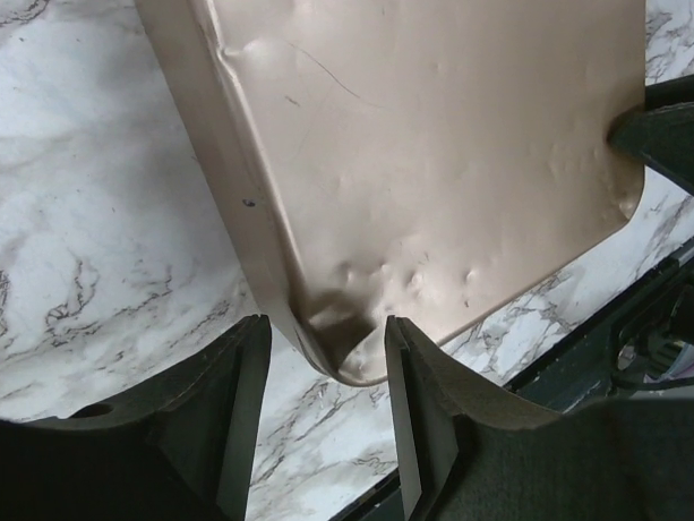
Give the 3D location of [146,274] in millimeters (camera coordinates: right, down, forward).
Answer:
(-81, 6, 179)

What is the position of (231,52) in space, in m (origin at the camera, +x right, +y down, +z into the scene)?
(-0.028, -0.051, 0.110)

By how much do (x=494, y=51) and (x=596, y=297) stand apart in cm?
28.6

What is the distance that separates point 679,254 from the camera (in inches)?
16.95

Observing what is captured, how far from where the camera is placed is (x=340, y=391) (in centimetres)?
25.1

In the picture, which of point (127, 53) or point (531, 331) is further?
point (531, 331)

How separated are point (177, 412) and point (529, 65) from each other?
16.2 centimetres

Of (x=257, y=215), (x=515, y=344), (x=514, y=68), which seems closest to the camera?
(x=257, y=215)

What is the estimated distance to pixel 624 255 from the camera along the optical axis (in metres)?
0.371

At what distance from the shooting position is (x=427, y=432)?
7.9 centimetres

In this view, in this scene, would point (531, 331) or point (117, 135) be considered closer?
point (117, 135)

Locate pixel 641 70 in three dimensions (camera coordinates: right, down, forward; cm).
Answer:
(12.9, -8.3, 19.4)

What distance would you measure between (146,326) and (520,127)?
169 millimetres

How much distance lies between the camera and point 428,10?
136mm

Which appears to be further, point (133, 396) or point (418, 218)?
point (418, 218)

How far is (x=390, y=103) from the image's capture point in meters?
0.136

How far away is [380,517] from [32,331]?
0.835ft

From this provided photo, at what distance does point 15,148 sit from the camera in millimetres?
146

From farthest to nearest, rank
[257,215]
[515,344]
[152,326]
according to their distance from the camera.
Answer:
[515,344] → [152,326] → [257,215]

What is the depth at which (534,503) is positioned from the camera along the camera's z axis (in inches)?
1.70

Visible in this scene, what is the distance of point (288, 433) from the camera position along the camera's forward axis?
9.50 inches

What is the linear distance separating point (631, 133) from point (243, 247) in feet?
0.558

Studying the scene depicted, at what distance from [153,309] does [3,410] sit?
0.065 m
